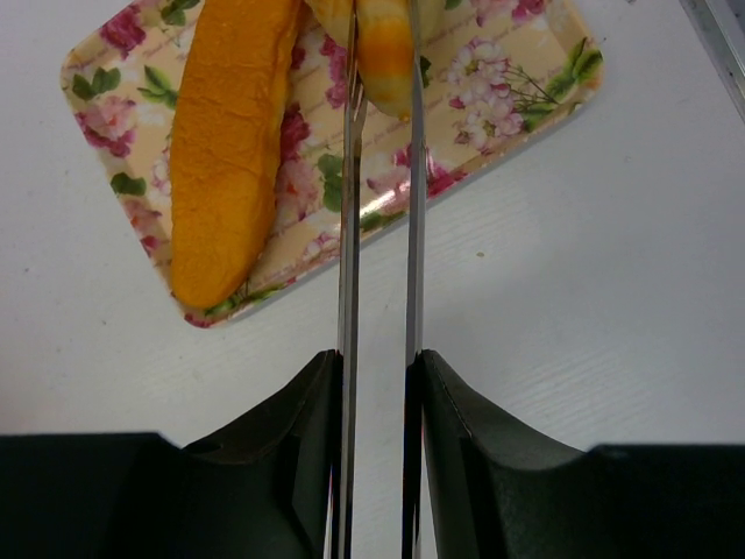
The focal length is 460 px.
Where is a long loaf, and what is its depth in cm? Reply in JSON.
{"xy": [226, 141], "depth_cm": 26.0}
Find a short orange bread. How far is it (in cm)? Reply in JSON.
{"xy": [384, 63], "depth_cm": 19.8}
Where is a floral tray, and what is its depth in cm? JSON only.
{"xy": [512, 80], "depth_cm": 27.0}
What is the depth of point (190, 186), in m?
0.264
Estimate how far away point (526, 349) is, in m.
0.275
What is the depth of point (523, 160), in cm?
27.3
